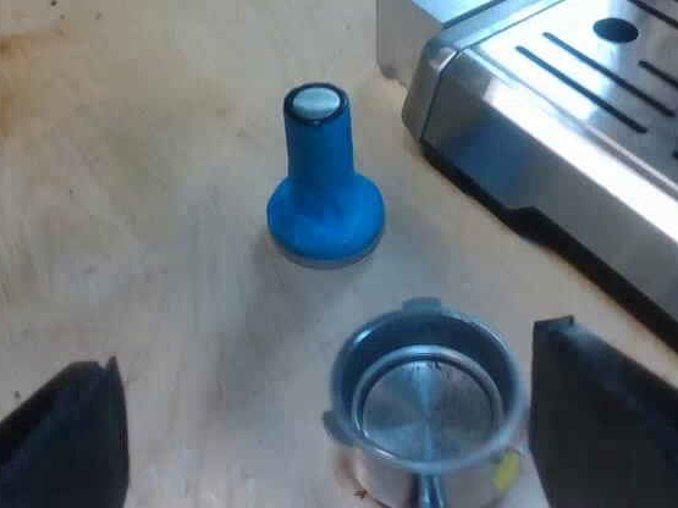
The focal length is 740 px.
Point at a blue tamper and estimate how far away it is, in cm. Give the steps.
Position in the image: (323, 178)
Opposite edges: (326, 83), (326, 265)
Size in the image = 265 - 83 = 182 px
Real size: about 7.5 cm
Distance from the camera = focal length * real size / size in the image = 740 * 7.5 / 182 = 30.5 cm
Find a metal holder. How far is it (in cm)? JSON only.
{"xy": [426, 404], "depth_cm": 24.8}
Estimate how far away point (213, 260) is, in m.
0.320
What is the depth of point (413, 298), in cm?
30.1
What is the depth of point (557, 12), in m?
0.326
